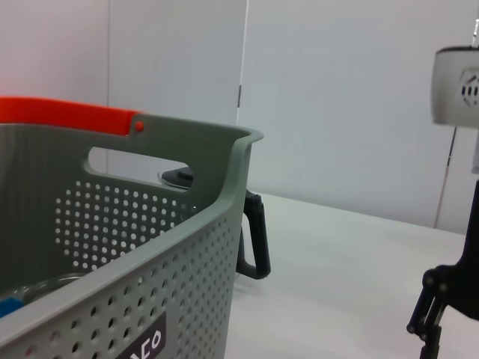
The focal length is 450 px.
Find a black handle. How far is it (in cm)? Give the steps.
Pixel: (253, 205)
Endpoints: (252, 278), (261, 201)
Size in pixels = √((261 − 252)² + (278 − 201)²) = 78 px
Actual size ≈ 8.6 cm
Depth = focal length × actual size / size in pixels = 450 × 8.6 / 78 = 49.6 cm
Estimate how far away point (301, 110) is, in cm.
86.4
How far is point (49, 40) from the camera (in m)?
0.46
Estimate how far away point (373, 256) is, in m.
0.64
